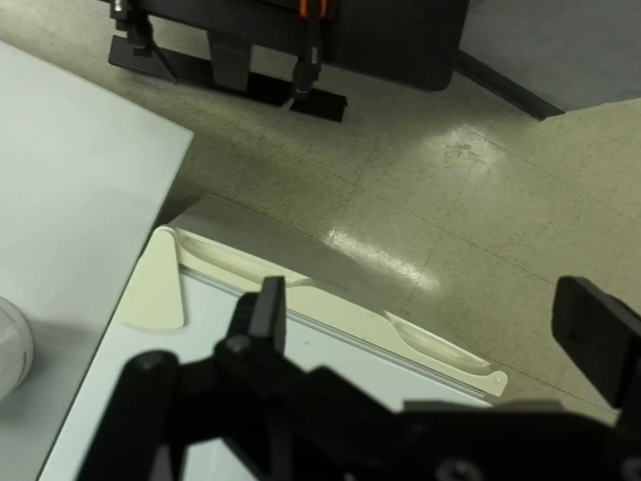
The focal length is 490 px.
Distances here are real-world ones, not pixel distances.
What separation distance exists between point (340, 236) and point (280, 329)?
1.273 metres

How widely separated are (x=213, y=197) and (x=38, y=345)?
2.240ft

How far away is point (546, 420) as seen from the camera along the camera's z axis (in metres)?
0.094

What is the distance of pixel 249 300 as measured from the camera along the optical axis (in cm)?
14.2

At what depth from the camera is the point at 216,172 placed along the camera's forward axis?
1.350m

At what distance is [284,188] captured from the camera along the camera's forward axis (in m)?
1.373

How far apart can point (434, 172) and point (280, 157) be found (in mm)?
448

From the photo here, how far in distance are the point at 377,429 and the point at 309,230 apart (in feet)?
4.311

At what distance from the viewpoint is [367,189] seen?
1.401 m

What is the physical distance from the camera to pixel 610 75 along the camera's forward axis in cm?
104.1

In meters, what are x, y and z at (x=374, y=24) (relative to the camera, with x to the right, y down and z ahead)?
(0.063, -0.249, 0.564)

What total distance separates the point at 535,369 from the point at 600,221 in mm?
508

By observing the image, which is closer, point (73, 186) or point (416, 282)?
point (73, 186)

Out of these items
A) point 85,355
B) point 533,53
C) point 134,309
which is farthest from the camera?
point 533,53

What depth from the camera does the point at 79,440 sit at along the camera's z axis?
55.6 centimetres

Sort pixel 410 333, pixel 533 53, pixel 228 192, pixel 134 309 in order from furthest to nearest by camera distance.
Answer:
pixel 228 192 → pixel 533 53 → pixel 410 333 → pixel 134 309

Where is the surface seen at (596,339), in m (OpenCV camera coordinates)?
(0.077, 0.028, 0.135)

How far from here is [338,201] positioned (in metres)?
1.395

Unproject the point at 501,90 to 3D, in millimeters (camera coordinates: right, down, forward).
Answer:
(506, -418, 1360)

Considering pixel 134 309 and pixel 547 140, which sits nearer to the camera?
pixel 134 309

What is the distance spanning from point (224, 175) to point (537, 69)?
83.5cm

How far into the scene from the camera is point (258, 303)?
0.461 feet

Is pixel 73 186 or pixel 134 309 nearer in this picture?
pixel 134 309
